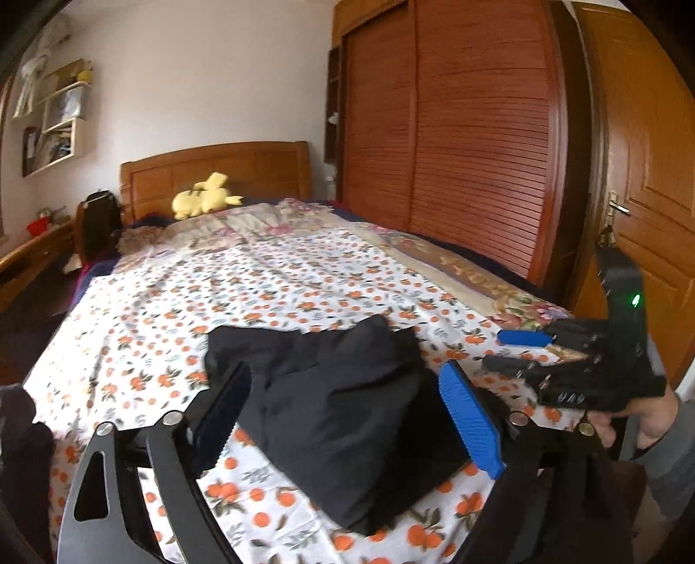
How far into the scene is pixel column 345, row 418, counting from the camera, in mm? 214 mm.
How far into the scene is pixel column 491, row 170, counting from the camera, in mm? 797 mm.
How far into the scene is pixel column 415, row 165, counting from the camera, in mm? 1139 mm.
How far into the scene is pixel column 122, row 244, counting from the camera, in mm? 1111 mm.
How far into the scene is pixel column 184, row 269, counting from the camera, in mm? 878 mm.
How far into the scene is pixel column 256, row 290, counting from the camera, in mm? 743 mm.
